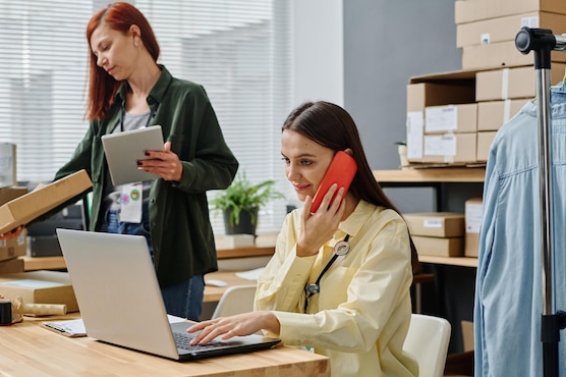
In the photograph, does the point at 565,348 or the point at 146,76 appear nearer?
the point at 565,348

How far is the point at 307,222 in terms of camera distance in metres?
1.99

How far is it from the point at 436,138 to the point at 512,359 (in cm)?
152

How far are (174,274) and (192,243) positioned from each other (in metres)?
0.14

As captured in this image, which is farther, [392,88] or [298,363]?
[392,88]

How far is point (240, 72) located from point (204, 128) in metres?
2.09

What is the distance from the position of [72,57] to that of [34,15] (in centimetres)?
26

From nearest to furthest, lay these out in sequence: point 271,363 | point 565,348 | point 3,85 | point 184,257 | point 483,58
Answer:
point 271,363 → point 565,348 → point 184,257 → point 483,58 → point 3,85

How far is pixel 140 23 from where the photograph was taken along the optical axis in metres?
2.73

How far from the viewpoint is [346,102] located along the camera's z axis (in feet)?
14.8

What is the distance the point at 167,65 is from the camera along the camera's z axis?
181 inches

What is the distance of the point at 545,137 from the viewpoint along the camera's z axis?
6.02 ft

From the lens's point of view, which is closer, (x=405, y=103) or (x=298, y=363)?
(x=298, y=363)

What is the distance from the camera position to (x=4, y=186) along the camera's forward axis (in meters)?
2.81

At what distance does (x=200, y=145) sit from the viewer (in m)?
2.76

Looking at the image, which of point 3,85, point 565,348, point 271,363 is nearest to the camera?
point 271,363

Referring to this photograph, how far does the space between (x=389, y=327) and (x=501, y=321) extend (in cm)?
29

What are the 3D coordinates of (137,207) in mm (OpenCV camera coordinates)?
(-427, 55, 2663)

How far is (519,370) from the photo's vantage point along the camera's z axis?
2053mm

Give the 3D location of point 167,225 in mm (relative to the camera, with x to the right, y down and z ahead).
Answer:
(-340, 109, 2662)

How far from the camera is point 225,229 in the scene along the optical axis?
4.40 metres

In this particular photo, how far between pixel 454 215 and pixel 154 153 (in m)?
1.50

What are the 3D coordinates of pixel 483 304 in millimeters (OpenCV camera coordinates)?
(473, 273, 2132)
